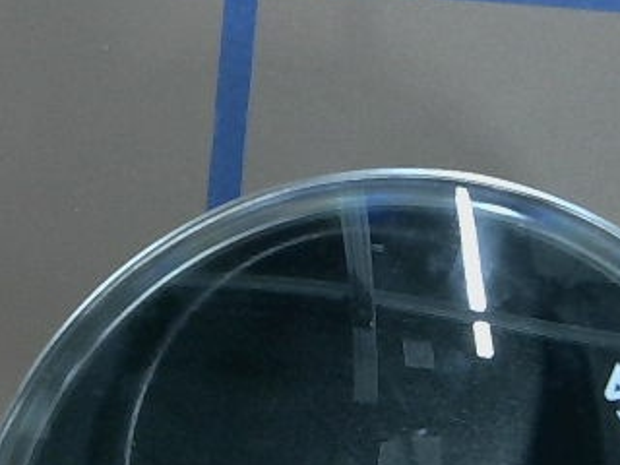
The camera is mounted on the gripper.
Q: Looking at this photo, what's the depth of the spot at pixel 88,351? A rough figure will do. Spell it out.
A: Twenty-two centimetres.
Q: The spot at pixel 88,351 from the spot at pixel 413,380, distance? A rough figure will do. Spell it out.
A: Eight centimetres.
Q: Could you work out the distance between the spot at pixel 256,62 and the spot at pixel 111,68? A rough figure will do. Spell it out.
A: Four centimetres.
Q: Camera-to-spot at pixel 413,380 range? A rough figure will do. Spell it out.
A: Twenty-three centimetres.
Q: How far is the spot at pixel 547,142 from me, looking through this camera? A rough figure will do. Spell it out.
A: Twenty-eight centimetres.
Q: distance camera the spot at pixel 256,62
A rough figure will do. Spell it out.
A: Twenty-eight centimetres.
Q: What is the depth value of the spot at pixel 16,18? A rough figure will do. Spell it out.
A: Twenty-eight centimetres.
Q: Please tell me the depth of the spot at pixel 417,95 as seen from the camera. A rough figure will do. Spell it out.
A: Twenty-eight centimetres.
